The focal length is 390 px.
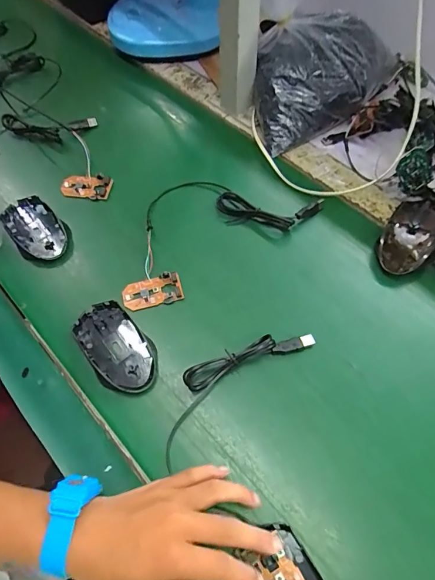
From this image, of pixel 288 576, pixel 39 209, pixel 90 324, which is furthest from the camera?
pixel 39 209

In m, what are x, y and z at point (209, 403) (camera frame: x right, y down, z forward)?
(-0.008, 0.116, 0.394)

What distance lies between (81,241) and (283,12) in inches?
18.05

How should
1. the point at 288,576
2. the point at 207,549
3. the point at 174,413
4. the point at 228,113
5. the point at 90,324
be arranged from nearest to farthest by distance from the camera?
the point at 207,549 → the point at 288,576 → the point at 174,413 → the point at 90,324 → the point at 228,113

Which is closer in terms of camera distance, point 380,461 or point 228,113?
point 380,461

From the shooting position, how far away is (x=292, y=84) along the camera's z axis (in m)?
0.55

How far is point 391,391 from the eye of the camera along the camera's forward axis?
0.41 m

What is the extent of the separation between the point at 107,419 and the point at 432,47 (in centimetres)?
67.6

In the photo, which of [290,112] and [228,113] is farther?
[228,113]

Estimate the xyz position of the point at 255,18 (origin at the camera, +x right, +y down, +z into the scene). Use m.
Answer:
(0.048, -0.343, 0.506)

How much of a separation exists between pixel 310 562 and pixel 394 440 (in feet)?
0.49

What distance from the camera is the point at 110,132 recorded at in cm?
63.6

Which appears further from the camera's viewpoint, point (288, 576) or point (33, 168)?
point (33, 168)

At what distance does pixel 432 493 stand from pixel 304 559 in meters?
0.15

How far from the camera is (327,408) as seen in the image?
1.346ft

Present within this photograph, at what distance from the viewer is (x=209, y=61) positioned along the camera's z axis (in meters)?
0.70

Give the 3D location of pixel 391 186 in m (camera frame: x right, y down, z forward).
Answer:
(0.233, -0.138, 0.534)

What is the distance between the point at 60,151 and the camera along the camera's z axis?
0.60m

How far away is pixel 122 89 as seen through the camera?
0.68m

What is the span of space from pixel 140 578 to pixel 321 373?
9.77 inches

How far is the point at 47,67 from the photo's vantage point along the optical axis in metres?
0.71

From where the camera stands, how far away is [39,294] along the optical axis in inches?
18.34

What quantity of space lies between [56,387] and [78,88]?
1.715ft
